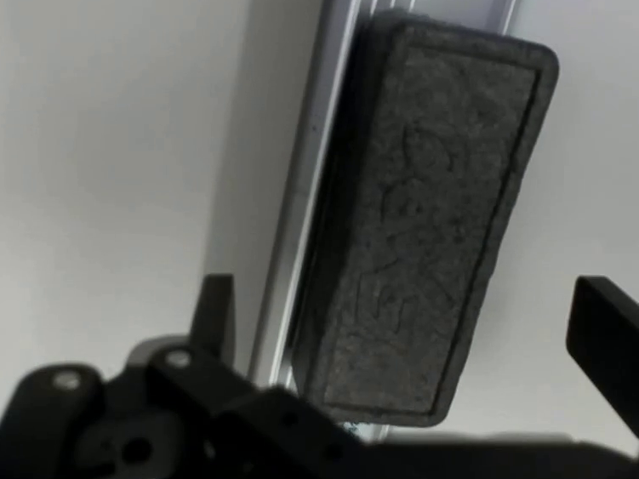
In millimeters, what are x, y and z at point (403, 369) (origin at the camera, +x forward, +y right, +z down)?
(201, 27, 41)

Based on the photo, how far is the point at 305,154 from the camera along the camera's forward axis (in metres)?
0.172

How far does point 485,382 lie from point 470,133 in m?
0.115

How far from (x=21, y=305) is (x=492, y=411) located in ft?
0.884

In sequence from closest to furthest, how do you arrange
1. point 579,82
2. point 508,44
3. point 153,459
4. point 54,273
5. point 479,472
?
point 479,472, point 153,459, point 508,44, point 579,82, point 54,273

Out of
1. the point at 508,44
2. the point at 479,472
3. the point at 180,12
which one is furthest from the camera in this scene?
the point at 180,12

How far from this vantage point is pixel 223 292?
0.467 ft

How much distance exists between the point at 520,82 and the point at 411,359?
89 mm

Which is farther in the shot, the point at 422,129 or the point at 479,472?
the point at 422,129

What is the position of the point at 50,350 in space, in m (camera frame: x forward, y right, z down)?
(0.356, -0.157, 0.065)

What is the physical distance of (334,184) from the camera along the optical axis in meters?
0.182

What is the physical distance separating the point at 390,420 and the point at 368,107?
4.01 inches

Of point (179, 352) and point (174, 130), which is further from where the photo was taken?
point (174, 130)

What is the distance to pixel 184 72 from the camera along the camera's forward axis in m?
0.273

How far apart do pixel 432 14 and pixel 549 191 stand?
73 mm

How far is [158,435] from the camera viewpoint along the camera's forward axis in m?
0.113

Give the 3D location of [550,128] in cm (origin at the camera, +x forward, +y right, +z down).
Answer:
(21.8, 7.8, -3.8)

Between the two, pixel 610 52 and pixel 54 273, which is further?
pixel 54 273

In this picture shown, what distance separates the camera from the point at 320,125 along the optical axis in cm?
16.8

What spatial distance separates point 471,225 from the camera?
18.8 cm

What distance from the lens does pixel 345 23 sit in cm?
16.1

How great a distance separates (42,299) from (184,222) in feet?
0.397

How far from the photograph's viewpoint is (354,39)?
0.554ft
